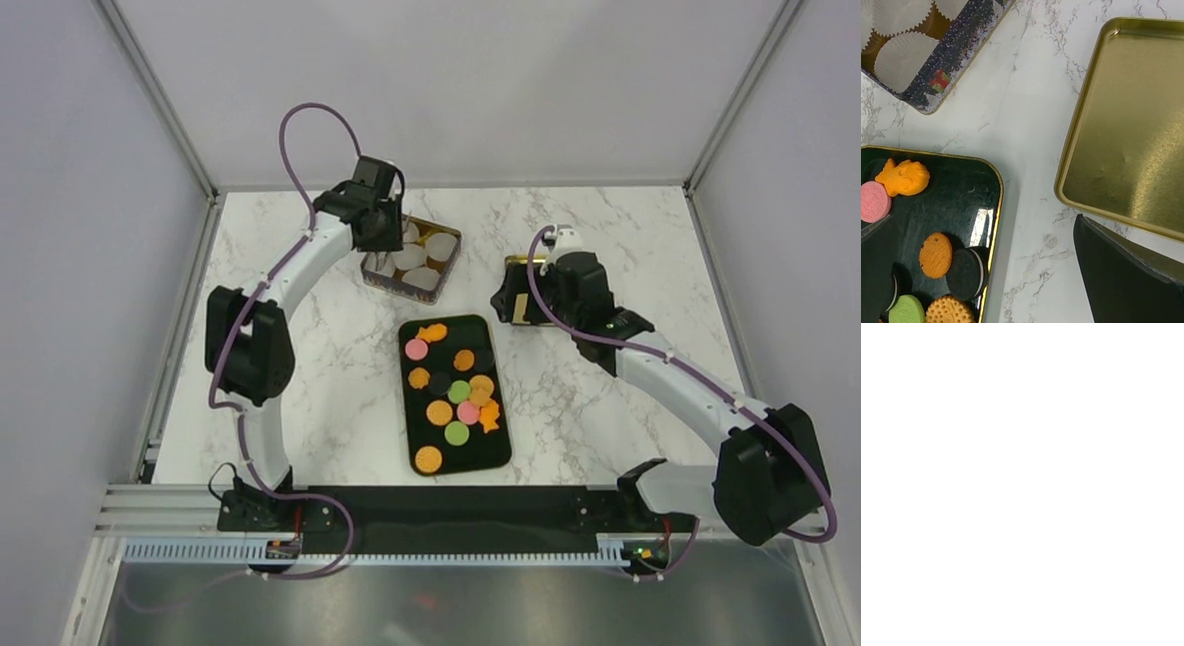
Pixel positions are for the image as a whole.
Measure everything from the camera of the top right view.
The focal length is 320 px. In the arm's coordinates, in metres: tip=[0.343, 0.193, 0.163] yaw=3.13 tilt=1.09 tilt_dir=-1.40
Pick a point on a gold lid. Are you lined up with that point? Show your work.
Gold lid: pixel (1169, 124)
Spot straight below the gripper: (1039, 233)
Error right in the picture ≈ 0.113 m
Error up in the picture ≈ 0.087 m
Picture right, in the arm's axes = (cos(yaw), sin(yaw)) = (cos(3.13), sin(3.13)) = (-1.000, 0.012)
Picture up, in the arm's axes = (-sin(yaw), cos(yaw)) = (-0.012, -1.000)
Move = error right × picture right + error up × picture up = 0.113 × (-1.000, 0.012) + 0.087 × (-0.012, -1.000) = (-0.114, -0.086) m
Goal = tip + move = (0.343, 0.193) + (-0.114, -0.086) = (0.229, 0.107) m
Distance to move = √((-0.114)² + (-0.086)²) = 0.143 m
Lined up (within 0.02 m)? 0.143 ≥ 0.02, so no
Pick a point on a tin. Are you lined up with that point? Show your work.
Tin: pixel (966, 51)
Spot straight below the gripper: (1039, 233)
Error right in the picture ≈ -0.060 m
Error up in the picture ≈ 0.178 m
Picture right, in the arm's axes = (cos(yaw), sin(yaw)) = (cos(3.13), sin(3.13)) = (-1.000, 0.012)
Picture up, in the arm's axes = (-sin(yaw), cos(yaw)) = (-0.012, -1.000)
Move = error right × picture right + error up × picture up = -0.060 × (-1.000, 0.012) + 0.178 × (-0.012, -1.000) = (0.058, -0.179) m
Goal = tip + move = (0.343, 0.193) + (0.058, -0.179) = (0.401, 0.014) m
Distance to move = √(0.058² + (-0.179)²) = 0.188 m
Lined up (within 0.02 m)? 0.188 ≥ 0.02, so no
